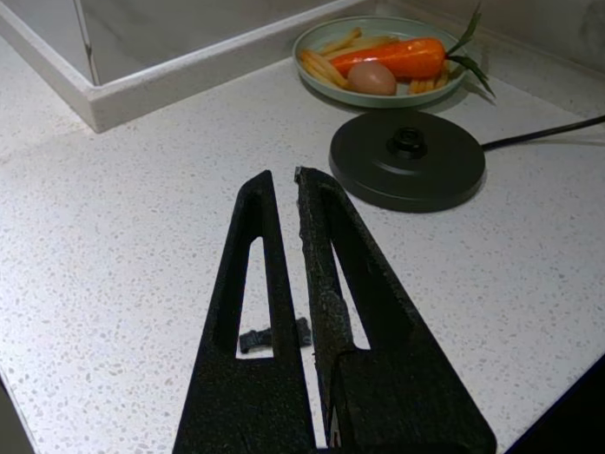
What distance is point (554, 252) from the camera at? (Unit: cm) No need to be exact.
45
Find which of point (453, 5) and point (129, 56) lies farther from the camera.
point (453, 5)
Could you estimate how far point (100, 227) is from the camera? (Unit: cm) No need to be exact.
46
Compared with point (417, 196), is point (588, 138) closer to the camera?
no
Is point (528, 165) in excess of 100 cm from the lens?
no
